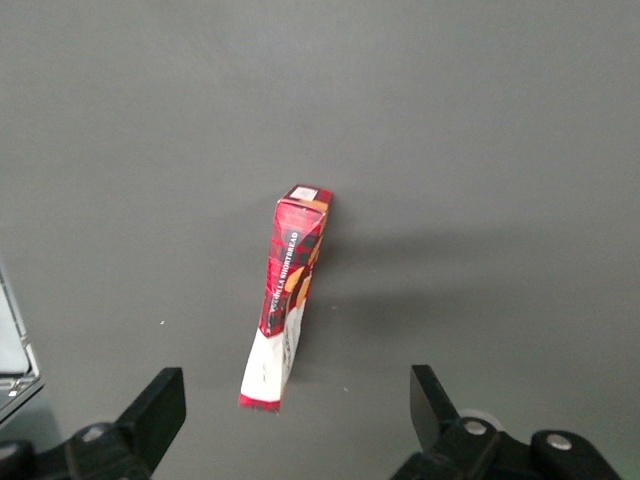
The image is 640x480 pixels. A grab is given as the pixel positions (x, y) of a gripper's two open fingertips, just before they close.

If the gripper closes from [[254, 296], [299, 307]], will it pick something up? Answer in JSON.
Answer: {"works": true}

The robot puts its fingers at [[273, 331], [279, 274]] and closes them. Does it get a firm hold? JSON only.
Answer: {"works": false, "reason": "too_narrow"}

